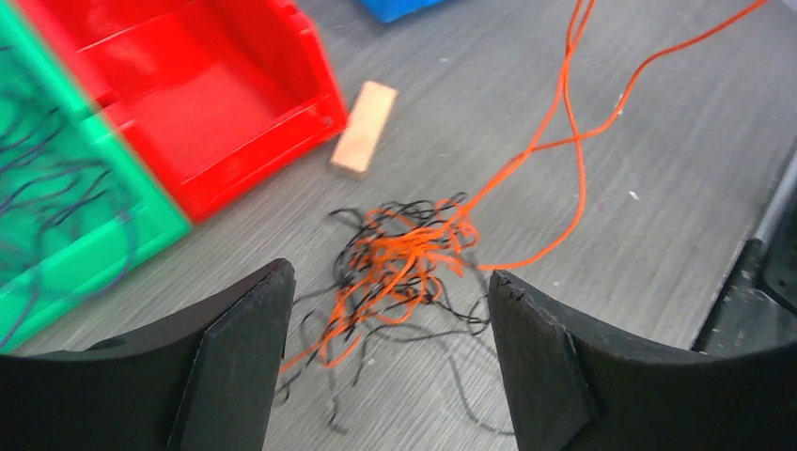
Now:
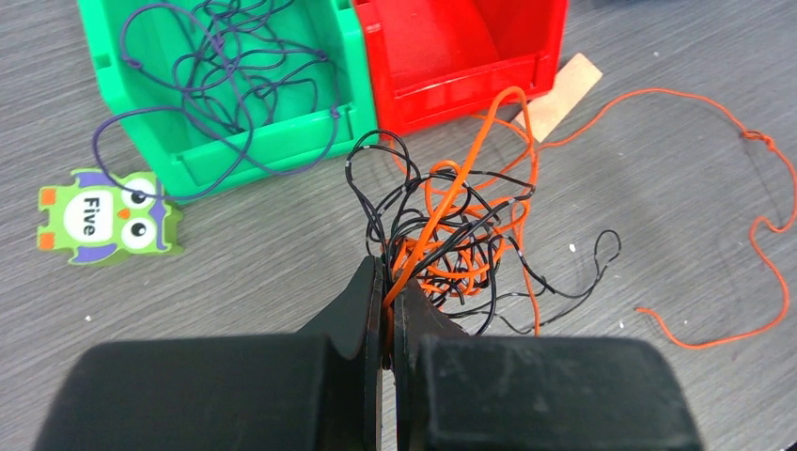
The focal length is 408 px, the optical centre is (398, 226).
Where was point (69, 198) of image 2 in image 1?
out of view
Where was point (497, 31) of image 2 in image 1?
[287, 85]
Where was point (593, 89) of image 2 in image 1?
[397, 107]
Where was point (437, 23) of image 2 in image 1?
[230, 96]
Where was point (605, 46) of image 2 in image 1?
[396, 67]
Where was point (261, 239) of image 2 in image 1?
hidden
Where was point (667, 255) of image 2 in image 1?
[516, 229]
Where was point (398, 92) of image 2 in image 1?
[187, 176]
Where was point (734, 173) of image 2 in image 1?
[547, 137]
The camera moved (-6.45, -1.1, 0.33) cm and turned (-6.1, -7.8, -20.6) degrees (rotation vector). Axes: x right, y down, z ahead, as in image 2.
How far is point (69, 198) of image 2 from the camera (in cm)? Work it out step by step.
Same point in image 1: out of view, so can't triangulate
Depth by eye ~ 22.4 cm
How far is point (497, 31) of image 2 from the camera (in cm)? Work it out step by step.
Same point in image 1: (287, 85)
Lens distortion: small
With the camera's turn undone = (287, 85) rotated by (6.1, 7.8, 20.6) degrees = (405, 17)
Parallax in x = 405 - 497 = -92 px
Pixels from centre = 405 - 398 = 7 px
Depth = (focal length * move right - pixels from centre * move ahead) / parallax = (408 * (-6.45) - 7 * 0.33) / (-92) = (-2631.6 - 2.31) / (-92) = -2633.91 / (-92) = 28.6 cm
